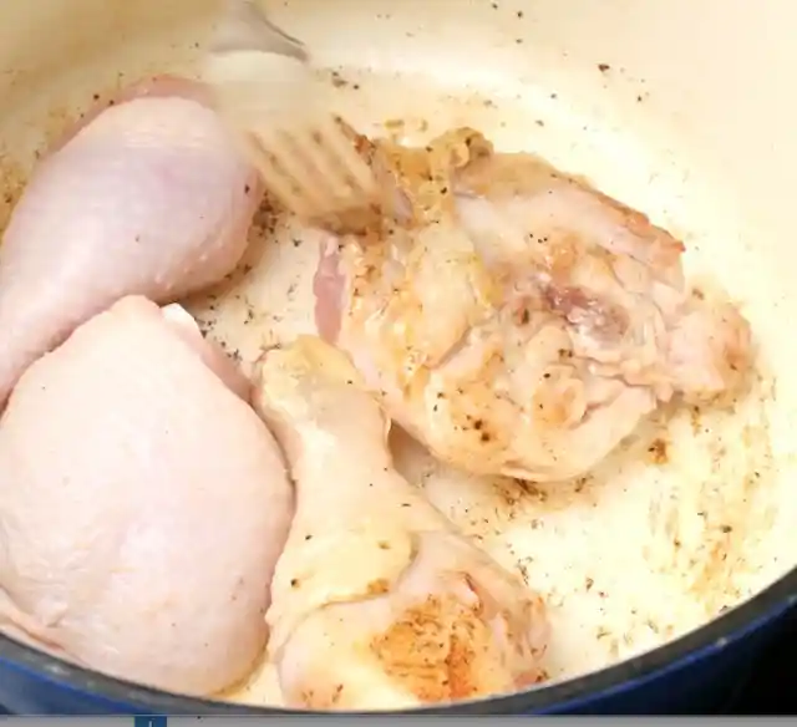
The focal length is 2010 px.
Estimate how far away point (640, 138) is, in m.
0.68
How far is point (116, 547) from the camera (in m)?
0.53
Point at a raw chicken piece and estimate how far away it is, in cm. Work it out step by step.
Location: (521, 313)
Edge pixels: (330, 242), (737, 387)
Span in pixels = √((737 − 330)² + (387 − 242)²) = 432 px
True span ≈ 12.5 cm
Depth = focal length × true span / span in pixels = 2010 × 12.5 / 432 = 58.2 cm
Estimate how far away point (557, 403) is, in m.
0.57
